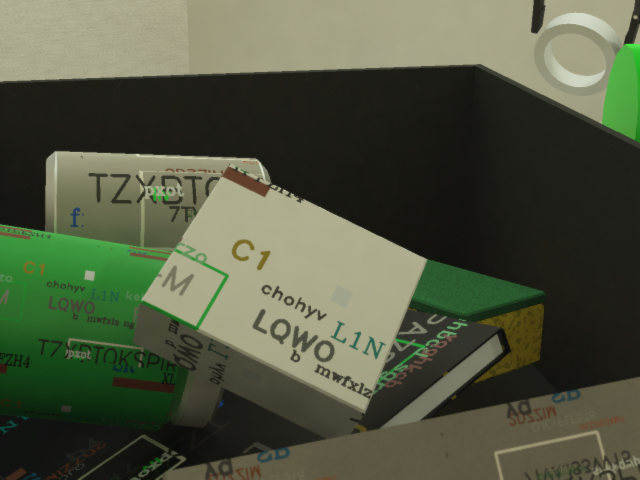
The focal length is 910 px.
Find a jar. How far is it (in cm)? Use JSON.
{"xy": [87, 336], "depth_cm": 32.8}
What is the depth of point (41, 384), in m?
0.33
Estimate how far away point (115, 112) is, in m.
0.59
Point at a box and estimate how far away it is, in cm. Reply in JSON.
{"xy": [280, 303], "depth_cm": 31.8}
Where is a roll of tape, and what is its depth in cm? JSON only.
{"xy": [584, 28], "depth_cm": 105.9}
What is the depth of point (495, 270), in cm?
63.2
